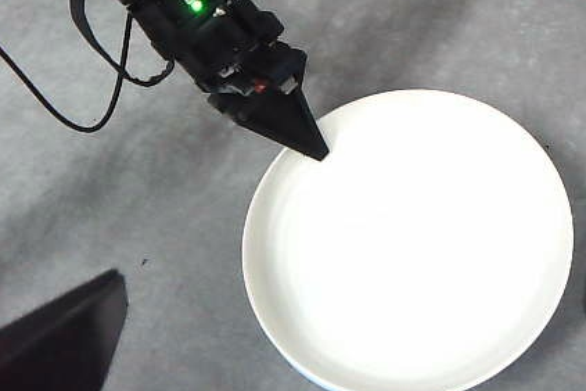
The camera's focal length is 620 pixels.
Estimate how far the white plate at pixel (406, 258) sits to the left or right of the gripper tips. 3.3cm to the right
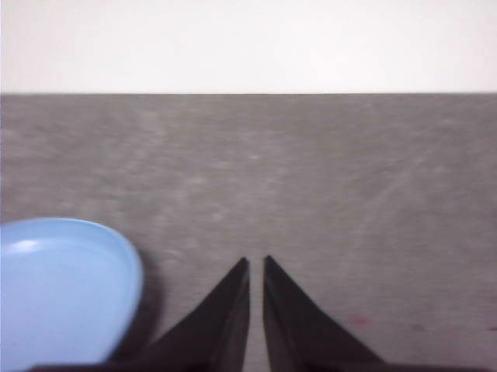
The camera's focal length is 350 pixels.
Estimate how far the blue plate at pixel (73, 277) sits to the left or right of the gripper tips. 14.9cm to the left
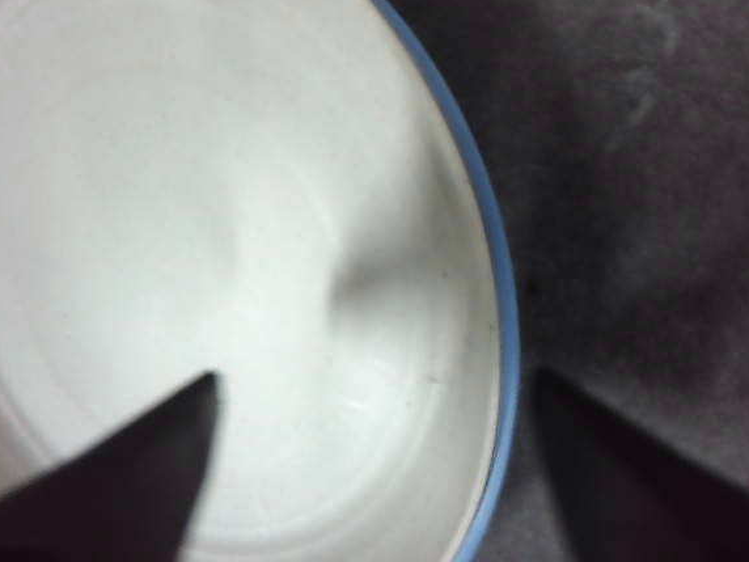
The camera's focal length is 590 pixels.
Estimate how far the white plate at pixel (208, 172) sits to the left or right of the gripper tips. 4.5cm to the left
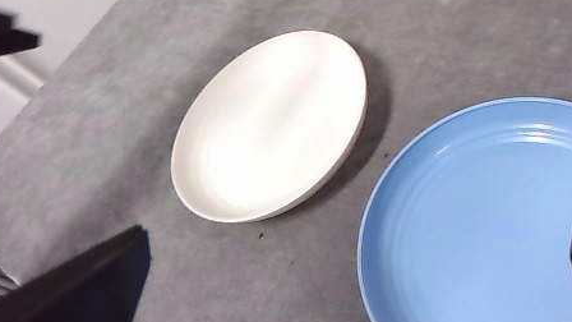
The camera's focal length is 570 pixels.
Estimate how far the blue plate at pixel (473, 300) sits to the left or right of the gripper tips. 7.0cm to the right
